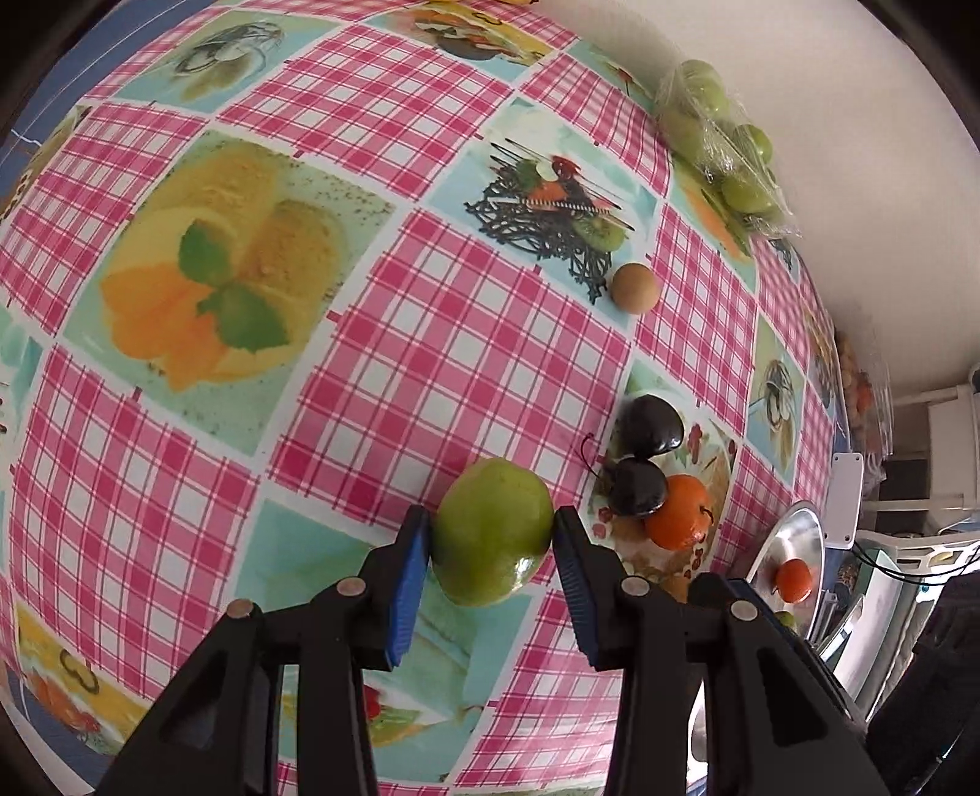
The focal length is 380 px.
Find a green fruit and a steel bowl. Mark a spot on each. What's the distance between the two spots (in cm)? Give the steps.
Green fruit: at (491, 531), depth ≈ 10.5 cm
Steel bowl: at (797, 534), depth ≈ 24.0 cm
Offset in the image plane ≈ 28.5 cm
Depth offset = 24.0 - 10.5 = 13.5 cm
Total distance = √(offset in the image plane² + depth offset²) = √(28.5² + 13.5²) = 31.5 cm
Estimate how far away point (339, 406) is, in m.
0.125
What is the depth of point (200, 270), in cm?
10.5
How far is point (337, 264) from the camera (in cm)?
12.7
